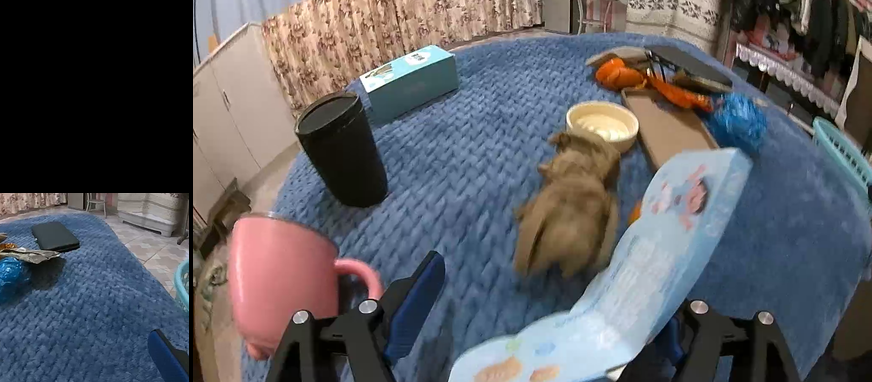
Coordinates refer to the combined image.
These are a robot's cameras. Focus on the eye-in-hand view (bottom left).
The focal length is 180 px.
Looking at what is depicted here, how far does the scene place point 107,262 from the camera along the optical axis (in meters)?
0.332

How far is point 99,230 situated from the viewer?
45.6 centimetres

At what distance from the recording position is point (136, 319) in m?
0.225

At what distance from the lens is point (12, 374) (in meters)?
0.156

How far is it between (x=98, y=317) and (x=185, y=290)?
0.458ft

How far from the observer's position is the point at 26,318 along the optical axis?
0.713ft

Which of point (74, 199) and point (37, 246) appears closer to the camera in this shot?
point (37, 246)

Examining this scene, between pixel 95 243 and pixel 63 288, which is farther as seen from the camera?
pixel 95 243

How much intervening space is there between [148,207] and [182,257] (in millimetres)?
748

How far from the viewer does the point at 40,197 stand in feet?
8.521

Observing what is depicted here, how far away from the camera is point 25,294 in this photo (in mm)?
254

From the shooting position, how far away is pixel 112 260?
33.7 centimetres

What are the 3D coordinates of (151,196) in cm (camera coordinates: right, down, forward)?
(66.0, -99.2, 178.5)

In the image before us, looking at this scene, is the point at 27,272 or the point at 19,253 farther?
the point at 19,253

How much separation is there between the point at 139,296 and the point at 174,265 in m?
1.296

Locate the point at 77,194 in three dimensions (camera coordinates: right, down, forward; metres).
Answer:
(-0.242, -1.481, 2.645)

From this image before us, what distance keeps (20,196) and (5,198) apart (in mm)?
241
